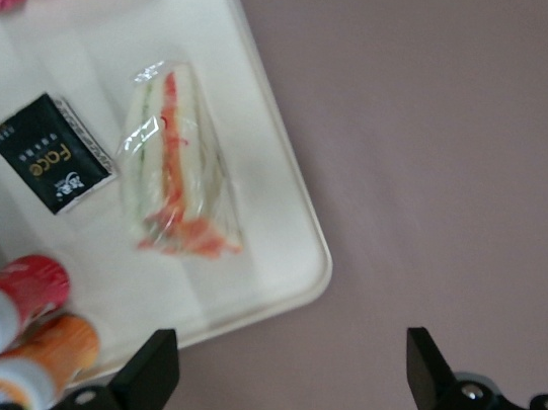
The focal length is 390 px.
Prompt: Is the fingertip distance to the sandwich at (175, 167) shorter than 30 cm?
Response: yes

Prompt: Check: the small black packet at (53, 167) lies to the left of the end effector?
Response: yes

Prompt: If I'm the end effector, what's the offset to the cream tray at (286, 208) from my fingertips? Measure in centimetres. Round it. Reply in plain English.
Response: Shift 2 cm to the left, 2 cm up and 17 cm forward.

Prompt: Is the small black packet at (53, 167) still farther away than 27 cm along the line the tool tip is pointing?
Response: no

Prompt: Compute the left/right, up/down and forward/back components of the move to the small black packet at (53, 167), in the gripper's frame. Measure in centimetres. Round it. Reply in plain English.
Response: The TCP reaches the small black packet at (53, 167) after a tool-frame translation of 18 cm to the left, 6 cm up and 13 cm forward.

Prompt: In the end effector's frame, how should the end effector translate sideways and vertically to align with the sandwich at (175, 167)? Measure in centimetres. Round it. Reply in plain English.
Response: The in-plane displacement from the gripper axis to the sandwich at (175, 167) amounts to 8 cm to the left and 6 cm up.

